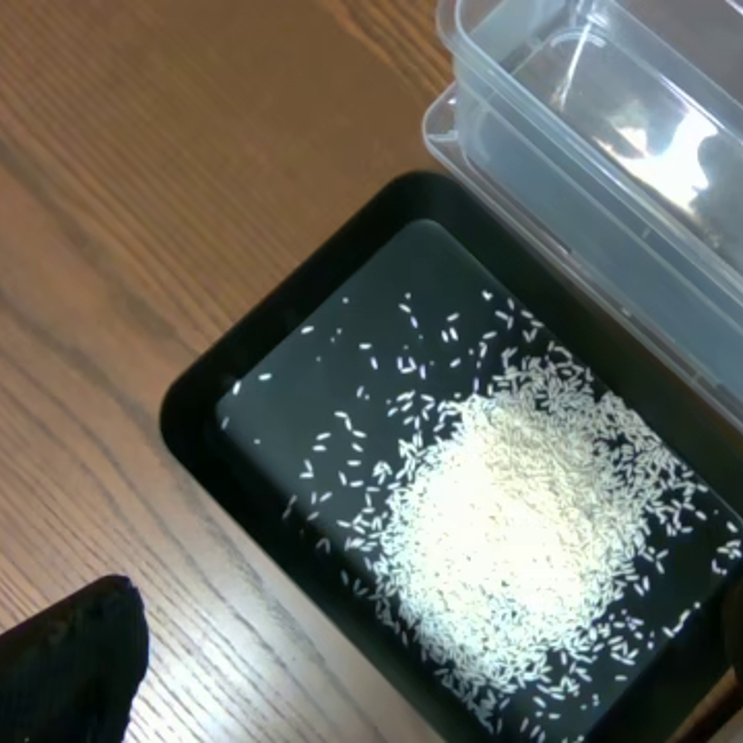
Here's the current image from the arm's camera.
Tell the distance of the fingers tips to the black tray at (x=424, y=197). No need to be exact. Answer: About 29 cm.
